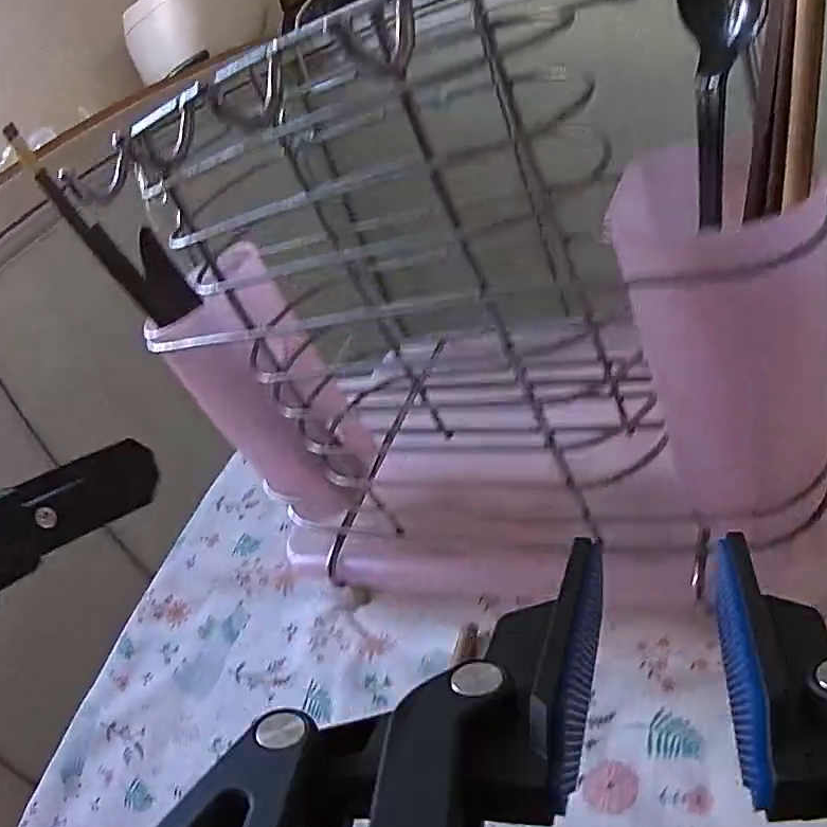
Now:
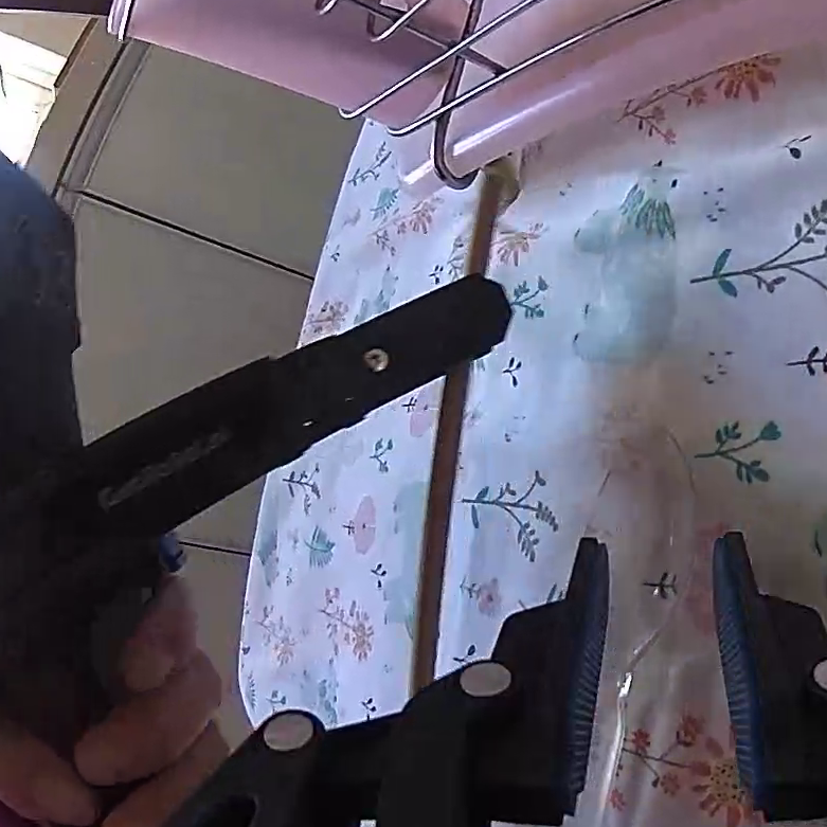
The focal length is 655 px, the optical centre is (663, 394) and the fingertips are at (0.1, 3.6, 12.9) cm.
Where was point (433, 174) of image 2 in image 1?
[322, 568]
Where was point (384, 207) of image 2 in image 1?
[245, 549]
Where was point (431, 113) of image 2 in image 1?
[333, 526]
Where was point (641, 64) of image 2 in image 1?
[496, 573]
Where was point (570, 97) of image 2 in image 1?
[442, 572]
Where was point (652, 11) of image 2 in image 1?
[510, 539]
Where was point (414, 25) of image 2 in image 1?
[340, 452]
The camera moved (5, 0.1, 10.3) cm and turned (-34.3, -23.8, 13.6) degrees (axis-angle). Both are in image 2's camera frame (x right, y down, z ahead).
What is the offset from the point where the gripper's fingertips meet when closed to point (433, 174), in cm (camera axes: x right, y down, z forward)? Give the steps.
Same point in image 1: (322, 568)
Lens distortion: too large to triangulate
Estimated depth: about 21.5 cm
Right of the camera: about -8.2 cm
Down from the camera: about -7.9 cm
Offset = (right, down, depth) - fingertips = (-8.2, -7.9, 21.5) - (0.1, 3.6, 12.9) = (-8.3, -11.5, 8.6) cm
Between the fingers? no
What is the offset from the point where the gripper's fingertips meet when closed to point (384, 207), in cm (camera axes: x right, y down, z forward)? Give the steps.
Same point in image 1: (245, 549)
Lens distortion: too large to triangulate
Estimated depth: about 30.2 cm
Right of the camera: about -14.2 cm
Down from the camera: about -9.5 cm
Offset = (right, down, depth) - fingertips = (-14.2, -9.5, 30.2) - (0.1, 3.6, 12.9) = (-14.3, -13.1, 17.3) cm
Between the fingers? no
